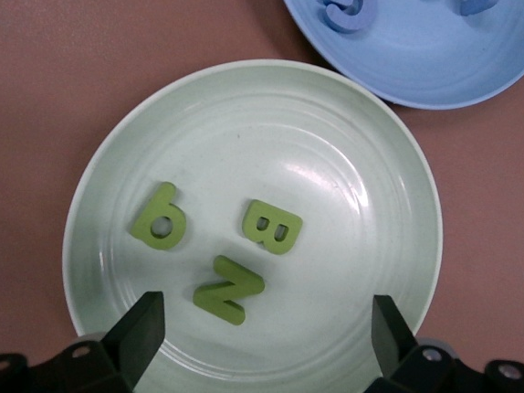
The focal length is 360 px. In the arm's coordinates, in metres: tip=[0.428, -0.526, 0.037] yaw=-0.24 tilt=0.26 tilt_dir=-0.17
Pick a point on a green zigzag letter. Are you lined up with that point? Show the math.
Green zigzag letter: pixel (214, 299)
Spot straight below the gripper: (257, 287)
Gap right in the image ≈ -0.024 m
Gap up in the image ≈ -0.005 m
Image right, in the arm's axes = (cos(yaw), sin(yaw)) = (cos(-0.24), sin(-0.24)) = (0.971, -0.238)
Image up, in the arm's axes = (-sin(yaw), cos(yaw)) = (0.238, 0.971)
Move = gap right * image right + gap up * image up = -0.024 * (0.971, -0.238) + (-0.005) * (0.238, 0.971) = (-0.024, 0.001) m
Goal = tip + move = (0.428, -0.526) + (-0.024, 0.001) = (0.404, -0.525) m
Distance to move = sqrt((-0.024)^2 + 0.001^2) = 0.024 m
Lined up (within 0.02 m)? 0.024 >= 0.02, so no
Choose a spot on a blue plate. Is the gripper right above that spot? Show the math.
Blue plate: pixel (423, 55)
Spot straight below the gripper: (257, 287)
Gap right in the image ≈ 0.109 m
Gap up in the image ≈ 0.132 m
Image right, in the arm's axes = (cos(yaw), sin(yaw)) = (cos(-0.24), sin(-0.24)) = (0.971, -0.238)
Image up, in the arm's axes = (-sin(yaw), cos(yaw)) = (0.238, 0.971)
Move = gap right * image right + gap up * image up = 0.109 * (0.971, -0.238) + 0.132 * (0.238, 0.971) = (0.137, 0.102) m
Goal = tip + move = (0.428, -0.526) + (0.137, 0.102) = (0.565, -0.424) m
Distance to move = sqrt(0.137^2 + 0.102^2) = 0.171 m
Lined up (within 0.02 m)? 0.171 >= 0.02, so no
